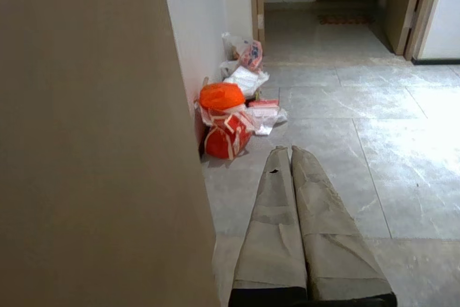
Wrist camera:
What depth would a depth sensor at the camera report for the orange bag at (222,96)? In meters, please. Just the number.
1.25
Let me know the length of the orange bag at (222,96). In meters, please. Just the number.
0.18
